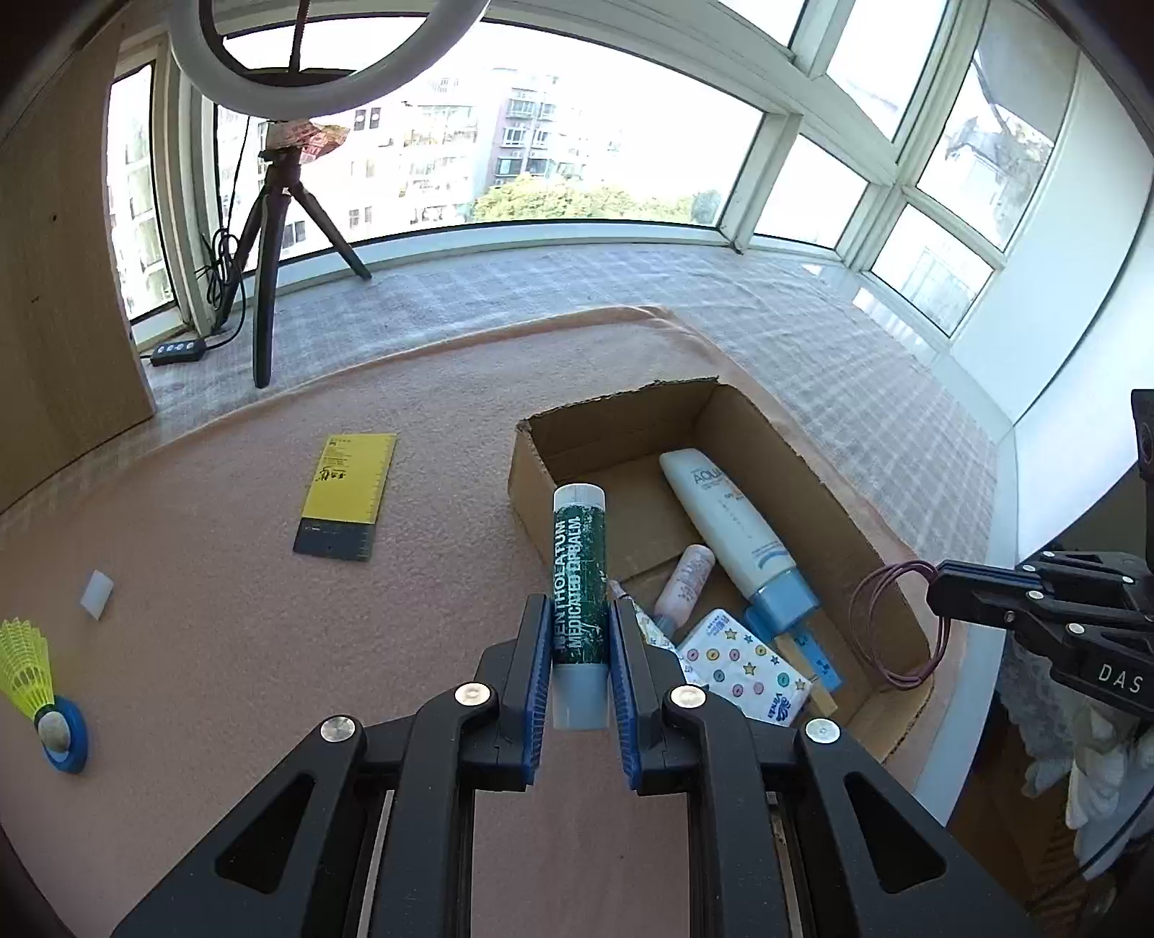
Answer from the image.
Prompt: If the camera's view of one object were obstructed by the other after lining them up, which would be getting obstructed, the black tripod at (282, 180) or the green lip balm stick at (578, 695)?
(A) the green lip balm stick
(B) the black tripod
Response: (B)

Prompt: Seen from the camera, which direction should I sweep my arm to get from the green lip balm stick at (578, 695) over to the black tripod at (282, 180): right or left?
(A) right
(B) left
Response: (B)

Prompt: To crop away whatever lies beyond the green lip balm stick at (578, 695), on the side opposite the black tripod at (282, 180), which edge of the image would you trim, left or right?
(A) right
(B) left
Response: (A)

